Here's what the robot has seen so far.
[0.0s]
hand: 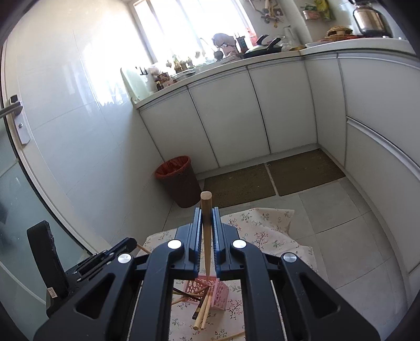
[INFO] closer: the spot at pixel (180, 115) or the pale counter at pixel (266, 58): the pale counter at pixel (266, 58)
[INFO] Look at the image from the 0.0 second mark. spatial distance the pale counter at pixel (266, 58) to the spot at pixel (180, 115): 68 cm
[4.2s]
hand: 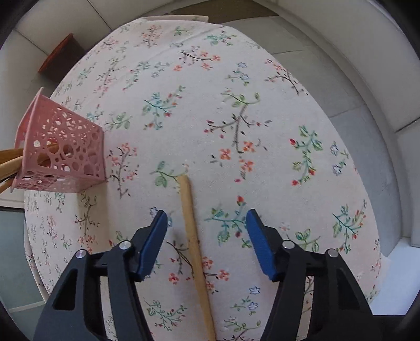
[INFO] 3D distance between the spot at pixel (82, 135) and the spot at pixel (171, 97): 10 cm
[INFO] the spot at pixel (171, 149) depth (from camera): 14 cm
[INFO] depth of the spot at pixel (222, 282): 11 cm
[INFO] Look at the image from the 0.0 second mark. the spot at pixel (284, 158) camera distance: 115 cm
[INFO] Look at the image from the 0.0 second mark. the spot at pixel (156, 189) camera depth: 107 cm
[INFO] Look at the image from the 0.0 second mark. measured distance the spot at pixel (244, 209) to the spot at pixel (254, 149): 46 cm
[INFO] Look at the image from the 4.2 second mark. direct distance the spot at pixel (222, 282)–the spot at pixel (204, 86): 18 cm
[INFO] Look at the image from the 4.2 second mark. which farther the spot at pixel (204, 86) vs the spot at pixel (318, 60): the spot at pixel (318, 60)
